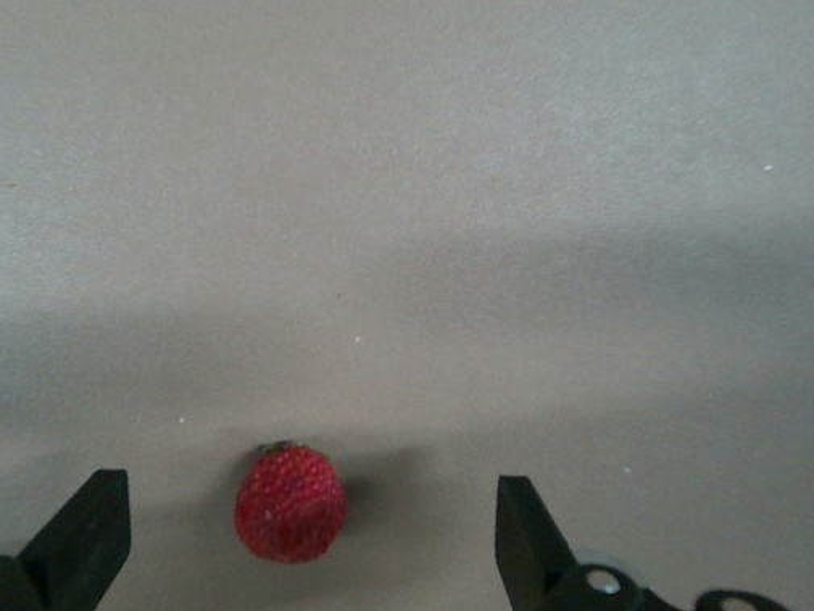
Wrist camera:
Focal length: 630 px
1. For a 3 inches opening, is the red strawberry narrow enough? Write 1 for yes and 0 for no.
1
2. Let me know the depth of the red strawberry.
I'd estimate 6.6 inches.
